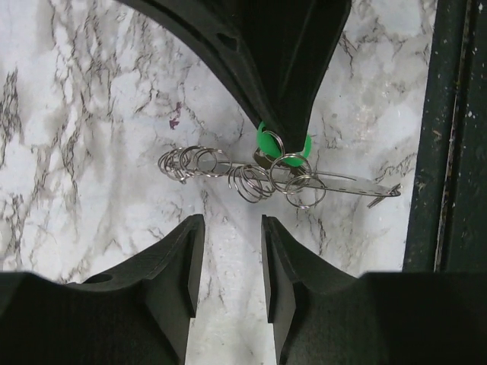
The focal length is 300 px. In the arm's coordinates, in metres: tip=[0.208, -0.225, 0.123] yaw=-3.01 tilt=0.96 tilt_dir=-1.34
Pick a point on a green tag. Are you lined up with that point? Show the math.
Green tag: pixel (268, 144)
Going straight down, the gripper lands at: (256, 218)
Gap right in the picture ≈ 0.017 m
Gap up in the picture ≈ 0.042 m
Picture right, in the arm's axes = (cos(yaw), sin(yaw)) = (cos(-3.01), sin(-3.01)) = (-0.991, -0.131)
Picture up, in the arm's axes = (-sin(yaw), cos(yaw)) = (0.131, -0.991)
Move = gap right × picture right + gap up × picture up = 0.017 × (-0.991, -0.131) + 0.042 × (0.131, -0.991) = (-0.011, -0.044) m
Goal = tip + move = (0.208, -0.225) + (-0.011, -0.044) = (0.197, -0.269) m
Distance to move = √((-0.011)² + (-0.044)²) = 0.045 m
Lined up (within 0.02 m)? 0.045 ≥ 0.02, so no
